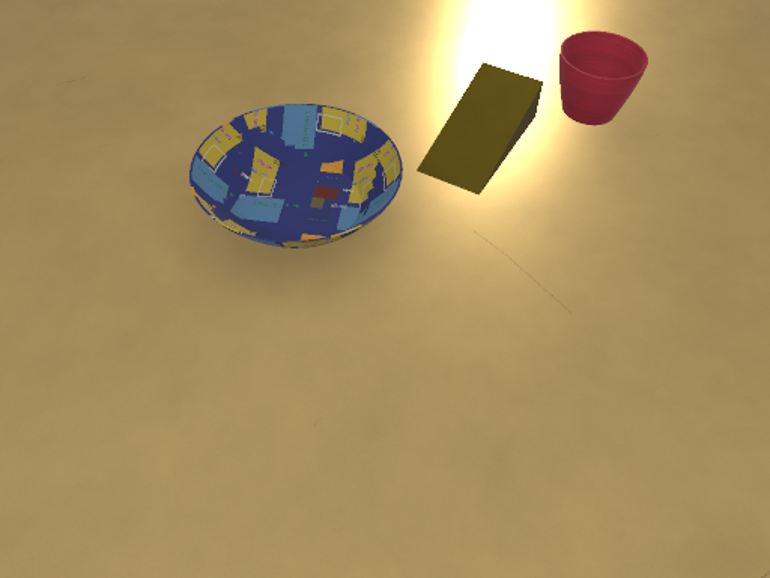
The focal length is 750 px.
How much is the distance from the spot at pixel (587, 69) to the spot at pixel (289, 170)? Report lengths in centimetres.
Approximately 23.1 cm.
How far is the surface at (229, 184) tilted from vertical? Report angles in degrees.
Approximately 43 deg.
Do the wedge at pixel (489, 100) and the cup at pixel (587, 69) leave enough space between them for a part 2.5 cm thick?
No.
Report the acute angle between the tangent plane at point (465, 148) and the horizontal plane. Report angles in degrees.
Approximately 16 deg.
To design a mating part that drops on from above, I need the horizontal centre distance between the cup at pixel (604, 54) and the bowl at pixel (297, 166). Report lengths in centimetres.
Approximately 22.6 cm.
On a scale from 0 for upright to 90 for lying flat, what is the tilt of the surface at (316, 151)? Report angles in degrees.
Approximately 44 deg.
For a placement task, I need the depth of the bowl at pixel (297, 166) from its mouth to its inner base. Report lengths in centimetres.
Approximately 2.8 cm.
